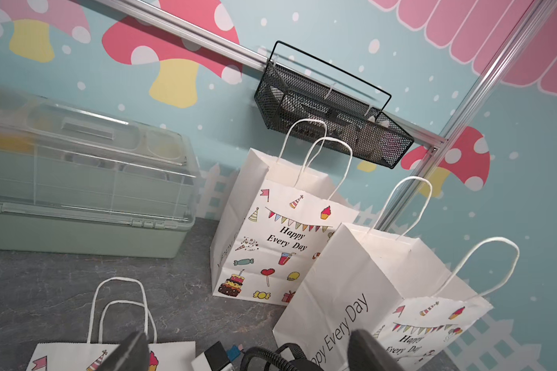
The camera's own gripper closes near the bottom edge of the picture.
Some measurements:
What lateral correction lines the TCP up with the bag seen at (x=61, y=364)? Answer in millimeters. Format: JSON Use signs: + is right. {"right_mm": -256}
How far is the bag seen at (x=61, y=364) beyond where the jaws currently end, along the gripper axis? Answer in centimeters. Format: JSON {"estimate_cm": 16.8}
